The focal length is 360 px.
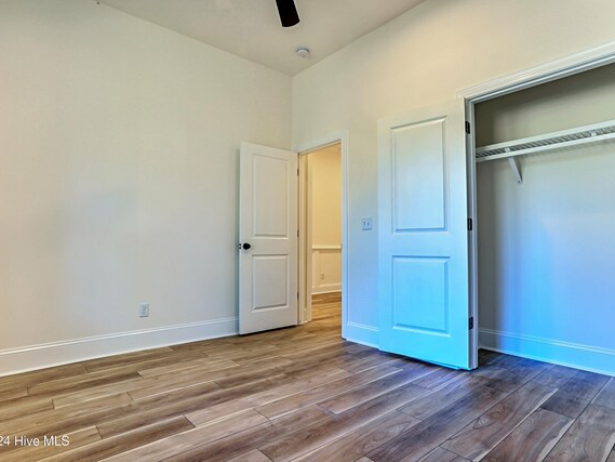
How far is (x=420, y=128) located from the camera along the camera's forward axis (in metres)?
2.83

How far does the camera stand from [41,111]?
2.80 m

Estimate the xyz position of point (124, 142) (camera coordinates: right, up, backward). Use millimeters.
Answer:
(-1575, 766, -3170)

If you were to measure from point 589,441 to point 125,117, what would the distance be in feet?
12.4

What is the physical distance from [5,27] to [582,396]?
14.9ft

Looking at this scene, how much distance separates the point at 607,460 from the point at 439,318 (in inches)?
49.6

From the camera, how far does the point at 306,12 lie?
121 inches

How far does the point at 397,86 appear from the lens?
3.17m

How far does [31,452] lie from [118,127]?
2444mm

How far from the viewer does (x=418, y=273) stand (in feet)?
9.19

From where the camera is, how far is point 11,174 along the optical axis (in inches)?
105

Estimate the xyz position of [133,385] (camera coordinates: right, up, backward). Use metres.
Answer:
(-1.11, -0.99, -2.35)

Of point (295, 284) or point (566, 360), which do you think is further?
point (295, 284)

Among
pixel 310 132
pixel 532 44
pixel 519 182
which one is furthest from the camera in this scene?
pixel 310 132

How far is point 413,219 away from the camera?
2.84 meters

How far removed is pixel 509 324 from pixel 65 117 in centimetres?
394

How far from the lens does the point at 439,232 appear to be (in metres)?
2.69

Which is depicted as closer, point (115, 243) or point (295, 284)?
point (115, 243)

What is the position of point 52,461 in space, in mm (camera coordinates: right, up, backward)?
(-1052, -952, -1523)

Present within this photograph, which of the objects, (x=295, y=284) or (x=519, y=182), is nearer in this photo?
(x=519, y=182)

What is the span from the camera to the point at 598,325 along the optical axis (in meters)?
2.47

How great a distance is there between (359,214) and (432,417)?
1.95 metres

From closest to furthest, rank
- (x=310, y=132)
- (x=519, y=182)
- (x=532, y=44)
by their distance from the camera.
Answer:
1. (x=532, y=44)
2. (x=519, y=182)
3. (x=310, y=132)
